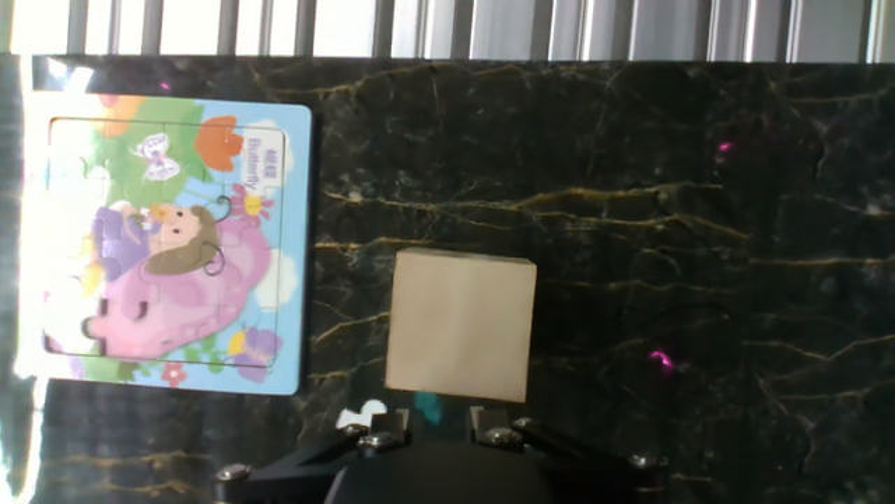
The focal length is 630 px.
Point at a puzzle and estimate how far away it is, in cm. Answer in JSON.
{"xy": [165, 191], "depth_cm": 32.4}
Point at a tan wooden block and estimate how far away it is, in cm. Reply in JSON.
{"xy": [462, 293], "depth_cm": 26.4}
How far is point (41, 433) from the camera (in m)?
0.34
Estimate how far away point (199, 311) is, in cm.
32.7
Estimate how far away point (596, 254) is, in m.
0.32
